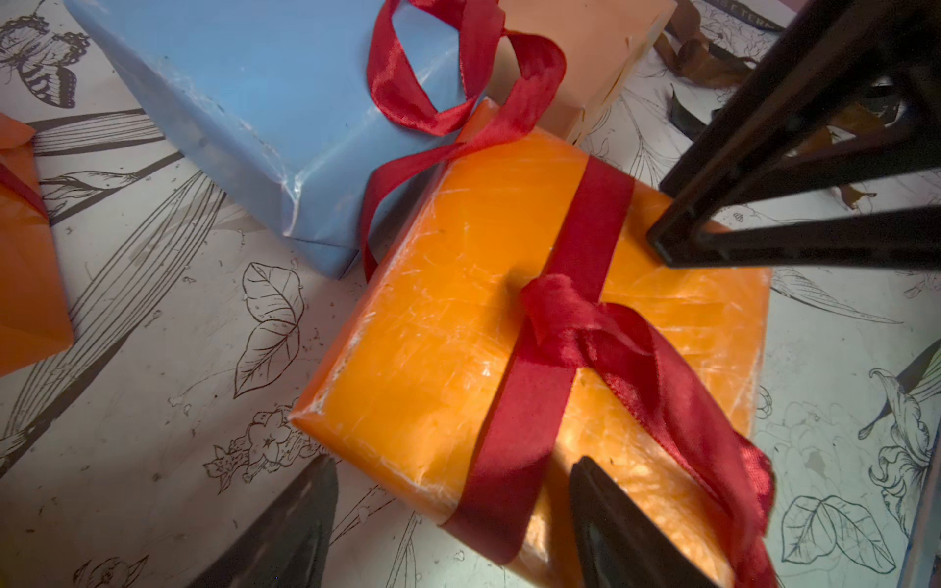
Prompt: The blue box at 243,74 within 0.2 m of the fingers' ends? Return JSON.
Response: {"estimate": true}

